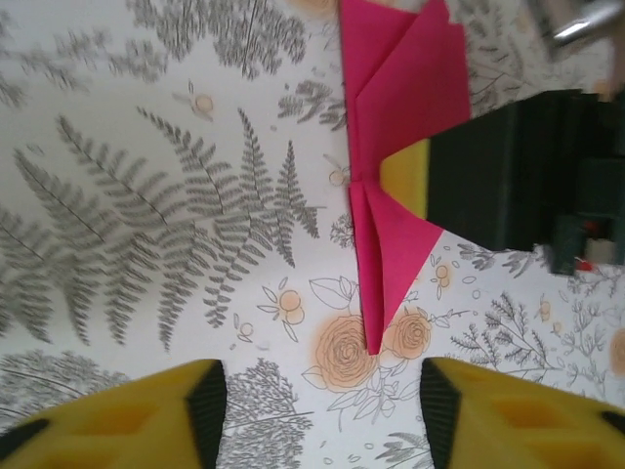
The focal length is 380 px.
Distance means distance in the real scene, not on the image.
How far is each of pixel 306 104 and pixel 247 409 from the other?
151mm

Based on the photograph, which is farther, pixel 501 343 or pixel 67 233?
pixel 501 343

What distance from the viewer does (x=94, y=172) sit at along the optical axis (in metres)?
0.152

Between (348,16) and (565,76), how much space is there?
0.619ft

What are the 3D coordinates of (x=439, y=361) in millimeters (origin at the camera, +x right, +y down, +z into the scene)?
(28, 29, 86)

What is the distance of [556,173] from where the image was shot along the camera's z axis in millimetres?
148

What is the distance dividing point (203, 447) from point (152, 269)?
0.325 ft

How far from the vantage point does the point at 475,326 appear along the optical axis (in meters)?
0.239

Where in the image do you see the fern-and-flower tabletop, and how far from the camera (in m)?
(118, 195), 0.155 m

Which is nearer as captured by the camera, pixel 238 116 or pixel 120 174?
pixel 120 174

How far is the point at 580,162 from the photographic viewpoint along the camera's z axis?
140 millimetres

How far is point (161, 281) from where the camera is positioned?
0.162 m

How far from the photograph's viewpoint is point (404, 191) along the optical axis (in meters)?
0.177

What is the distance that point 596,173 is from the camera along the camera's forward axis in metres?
0.125

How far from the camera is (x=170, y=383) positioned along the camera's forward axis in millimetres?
77

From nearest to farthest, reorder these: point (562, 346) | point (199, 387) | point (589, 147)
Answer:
point (199, 387), point (589, 147), point (562, 346)

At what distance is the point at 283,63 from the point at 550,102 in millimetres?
119

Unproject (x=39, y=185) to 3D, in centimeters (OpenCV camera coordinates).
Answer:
(-10.6, -1.9, 14.4)
